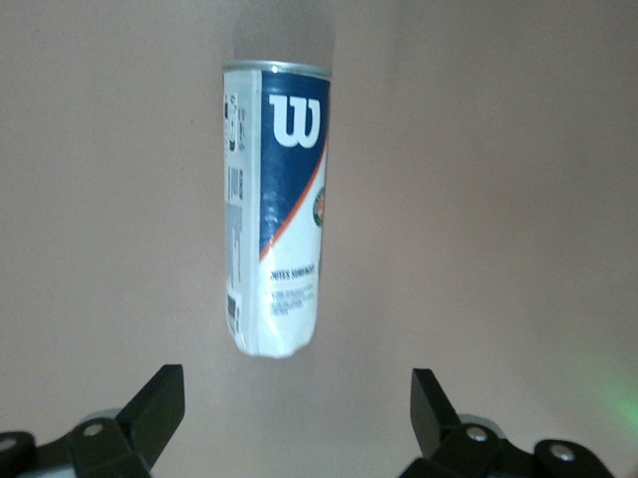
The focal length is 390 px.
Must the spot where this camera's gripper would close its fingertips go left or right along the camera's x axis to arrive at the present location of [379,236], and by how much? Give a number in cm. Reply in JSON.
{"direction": "right", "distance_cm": 6.3}

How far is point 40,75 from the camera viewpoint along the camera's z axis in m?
0.284

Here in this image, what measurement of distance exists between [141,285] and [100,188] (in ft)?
0.294

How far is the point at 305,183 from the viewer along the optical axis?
0.863 ft

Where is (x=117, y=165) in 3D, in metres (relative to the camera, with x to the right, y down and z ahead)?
(-0.166, -0.063, 0.310)

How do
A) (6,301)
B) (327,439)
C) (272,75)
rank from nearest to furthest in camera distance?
(272,75)
(6,301)
(327,439)

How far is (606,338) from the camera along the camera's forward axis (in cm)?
42.4

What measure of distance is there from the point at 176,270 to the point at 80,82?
0.165m

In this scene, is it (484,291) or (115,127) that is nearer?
(115,127)

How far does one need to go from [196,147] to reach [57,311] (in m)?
0.195

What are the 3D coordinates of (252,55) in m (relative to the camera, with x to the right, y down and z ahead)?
(-0.054, -0.145, 0.297)

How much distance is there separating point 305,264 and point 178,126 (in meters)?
0.151

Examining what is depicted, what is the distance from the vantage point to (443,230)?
1.186ft

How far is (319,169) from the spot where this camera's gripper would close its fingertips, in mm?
155

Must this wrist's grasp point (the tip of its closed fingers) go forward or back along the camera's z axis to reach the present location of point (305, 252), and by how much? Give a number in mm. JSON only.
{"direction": "forward", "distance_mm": 116}

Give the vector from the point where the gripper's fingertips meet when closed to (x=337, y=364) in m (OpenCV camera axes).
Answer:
(0.026, 0.062, 0.231)

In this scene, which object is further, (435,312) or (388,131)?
(435,312)

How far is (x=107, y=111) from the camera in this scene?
0.974 feet

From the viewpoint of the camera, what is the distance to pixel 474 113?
1.085 ft

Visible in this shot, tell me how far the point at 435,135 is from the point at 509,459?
0.281m

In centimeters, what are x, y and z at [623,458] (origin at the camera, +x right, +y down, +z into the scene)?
(38.1, 27.3, 48.7)

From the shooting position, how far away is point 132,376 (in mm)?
371

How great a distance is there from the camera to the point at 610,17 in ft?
1.048

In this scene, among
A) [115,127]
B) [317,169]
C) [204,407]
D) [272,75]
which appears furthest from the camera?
[204,407]

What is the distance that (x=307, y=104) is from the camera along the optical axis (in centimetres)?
24.6

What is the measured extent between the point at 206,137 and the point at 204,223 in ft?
0.236

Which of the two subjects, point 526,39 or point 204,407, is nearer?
point 526,39
